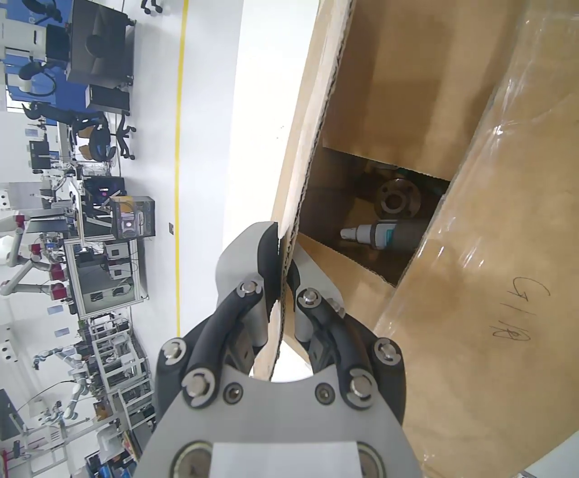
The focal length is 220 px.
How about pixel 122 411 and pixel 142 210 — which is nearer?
pixel 142 210

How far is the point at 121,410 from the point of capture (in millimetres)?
3273

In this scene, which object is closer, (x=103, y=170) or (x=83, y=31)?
(x=83, y=31)

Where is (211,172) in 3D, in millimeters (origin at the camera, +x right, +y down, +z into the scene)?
(-540, -536, 1656)

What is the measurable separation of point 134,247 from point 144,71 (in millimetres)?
2132

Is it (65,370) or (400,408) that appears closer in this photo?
(400,408)

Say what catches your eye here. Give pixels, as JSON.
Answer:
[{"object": "grey cylindrical bottle", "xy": [385, 235]}, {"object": "round metal flange", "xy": [397, 199]}]

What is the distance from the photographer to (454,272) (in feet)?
0.359

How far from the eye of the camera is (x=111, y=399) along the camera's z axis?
3.291m

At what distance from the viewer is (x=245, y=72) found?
1.405ft

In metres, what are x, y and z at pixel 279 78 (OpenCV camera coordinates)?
(-0.005, -0.291, 0.374)

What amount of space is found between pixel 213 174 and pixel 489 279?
68.75 inches

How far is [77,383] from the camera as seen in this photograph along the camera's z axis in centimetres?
341.1

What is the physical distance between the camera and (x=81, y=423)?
128.12 inches

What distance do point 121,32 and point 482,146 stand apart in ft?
12.554

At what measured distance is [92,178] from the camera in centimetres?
303.1

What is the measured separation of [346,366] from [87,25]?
3.802 m

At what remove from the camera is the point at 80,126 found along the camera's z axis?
2.471m
